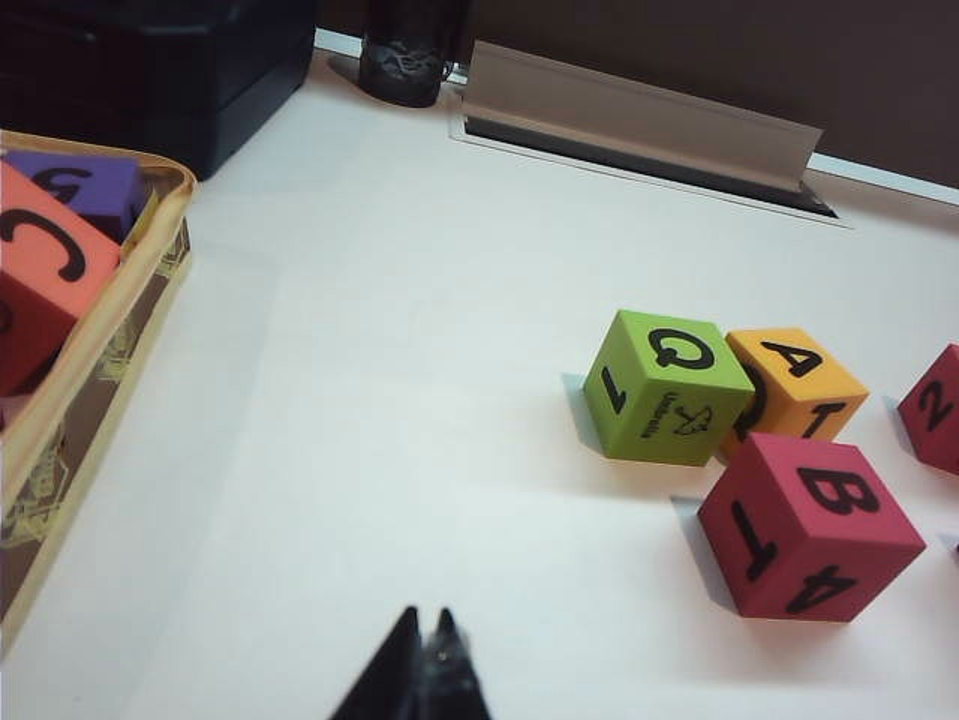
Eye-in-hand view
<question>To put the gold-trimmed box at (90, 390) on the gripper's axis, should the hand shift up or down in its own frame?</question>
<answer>To aim directly at the gold-trimmed box at (90, 390), the end effector must shift, in its own frame, down.</answer>
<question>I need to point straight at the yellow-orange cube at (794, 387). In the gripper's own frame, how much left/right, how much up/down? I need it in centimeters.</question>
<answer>It's 14.2cm to the right and 7.8cm down in the gripper's frame.</answer>
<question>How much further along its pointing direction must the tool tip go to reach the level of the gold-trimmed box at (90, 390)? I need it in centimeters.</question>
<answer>Roughly 13.3cm.</answer>
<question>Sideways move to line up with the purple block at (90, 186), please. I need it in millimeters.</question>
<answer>Maybe 160mm to the left.</answer>
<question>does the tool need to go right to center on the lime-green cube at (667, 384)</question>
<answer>Yep</answer>
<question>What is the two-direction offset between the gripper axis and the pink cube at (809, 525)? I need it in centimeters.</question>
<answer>The in-plane displacement from the gripper axis to the pink cube at (809, 525) amounts to 11.8cm to the right and 8.4cm down.</answer>
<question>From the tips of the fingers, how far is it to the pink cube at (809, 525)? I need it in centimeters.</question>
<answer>Around 18.5cm to the pink cube at (809, 525).</answer>
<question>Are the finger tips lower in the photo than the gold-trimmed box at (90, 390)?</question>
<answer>Yep.</answer>
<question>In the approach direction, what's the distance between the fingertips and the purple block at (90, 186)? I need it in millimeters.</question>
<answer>Something like 217mm.</answer>
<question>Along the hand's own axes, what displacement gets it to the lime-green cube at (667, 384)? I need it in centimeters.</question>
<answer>Using the gripper's own axes, the move from the fingertips to the lime-green cube at (667, 384) is 8.1cm to the right, 6.8cm down and 18.2cm forward.</answer>
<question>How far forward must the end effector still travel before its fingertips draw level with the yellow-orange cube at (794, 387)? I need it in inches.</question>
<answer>Estimated 7.8in.</answer>
